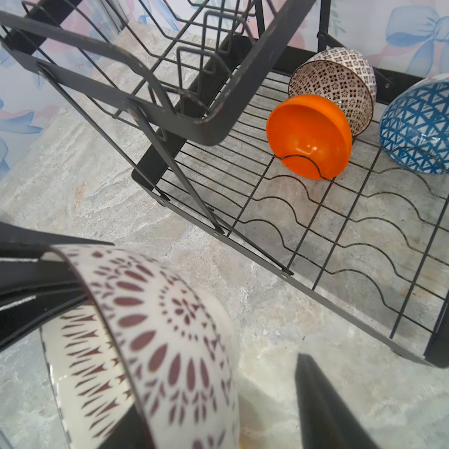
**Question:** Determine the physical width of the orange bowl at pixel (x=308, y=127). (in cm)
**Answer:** 10.8 cm

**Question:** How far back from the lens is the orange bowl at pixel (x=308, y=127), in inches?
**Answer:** 12.9 in

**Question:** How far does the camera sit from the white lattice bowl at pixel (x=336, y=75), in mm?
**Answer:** 284 mm

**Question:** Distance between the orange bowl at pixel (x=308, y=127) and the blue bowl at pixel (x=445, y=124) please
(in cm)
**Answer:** 16.7 cm

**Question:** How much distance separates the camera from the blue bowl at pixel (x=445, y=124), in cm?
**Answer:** 31.1 cm

